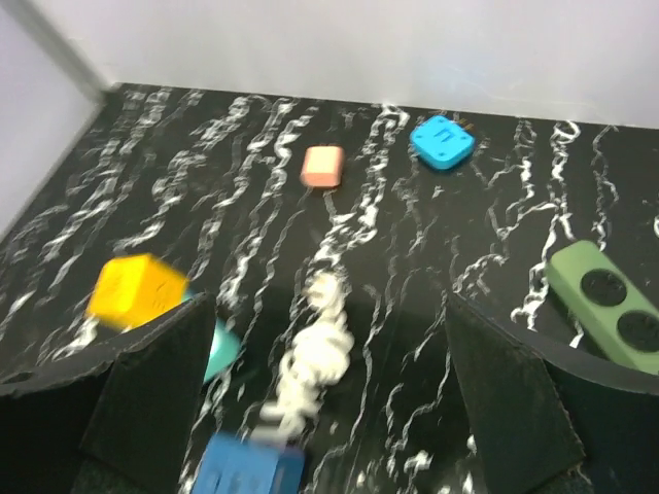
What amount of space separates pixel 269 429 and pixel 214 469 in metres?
0.070

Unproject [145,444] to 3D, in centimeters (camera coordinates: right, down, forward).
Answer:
(-4.3, 4.4, 9.2)

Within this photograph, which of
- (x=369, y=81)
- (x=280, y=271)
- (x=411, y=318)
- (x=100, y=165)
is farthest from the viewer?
(x=100, y=165)

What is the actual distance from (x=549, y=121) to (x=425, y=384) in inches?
13.88

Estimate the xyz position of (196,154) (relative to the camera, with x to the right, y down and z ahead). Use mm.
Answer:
(-200, -141, 585)

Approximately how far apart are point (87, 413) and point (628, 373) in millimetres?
101

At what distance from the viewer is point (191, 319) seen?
0.399ft

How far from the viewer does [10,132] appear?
0.626 metres

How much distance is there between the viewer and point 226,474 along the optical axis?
11.36 inches

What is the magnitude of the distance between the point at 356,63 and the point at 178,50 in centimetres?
27.8

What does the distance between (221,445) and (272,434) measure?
61mm

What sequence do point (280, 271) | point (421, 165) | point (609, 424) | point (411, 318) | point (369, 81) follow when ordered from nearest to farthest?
point (609, 424)
point (411, 318)
point (280, 271)
point (421, 165)
point (369, 81)

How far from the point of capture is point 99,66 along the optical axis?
27.25 inches

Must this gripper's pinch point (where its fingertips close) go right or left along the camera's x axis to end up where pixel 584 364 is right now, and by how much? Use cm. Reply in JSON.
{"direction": "right", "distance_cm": 5.3}

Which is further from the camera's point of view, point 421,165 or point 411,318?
point 421,165

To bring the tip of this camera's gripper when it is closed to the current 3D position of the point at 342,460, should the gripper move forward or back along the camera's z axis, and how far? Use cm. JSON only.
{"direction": "forward", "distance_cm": 21.2}

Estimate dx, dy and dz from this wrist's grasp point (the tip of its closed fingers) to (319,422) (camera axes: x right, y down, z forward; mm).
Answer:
(-11, 143, 231)

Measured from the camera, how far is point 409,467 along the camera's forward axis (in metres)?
0.348

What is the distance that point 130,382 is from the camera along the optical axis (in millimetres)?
85

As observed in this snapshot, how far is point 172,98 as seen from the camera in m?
0.660

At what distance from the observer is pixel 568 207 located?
1.414ft

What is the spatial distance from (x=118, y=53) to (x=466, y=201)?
594 millimetres

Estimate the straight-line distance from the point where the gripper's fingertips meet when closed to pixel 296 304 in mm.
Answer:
299

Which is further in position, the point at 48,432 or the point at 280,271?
the point at 280,271

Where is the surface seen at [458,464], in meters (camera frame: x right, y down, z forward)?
(0.107, 0.183, 0.342)

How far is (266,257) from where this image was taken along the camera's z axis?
0.478 metres

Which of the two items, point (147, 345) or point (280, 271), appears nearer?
point (147, 345)
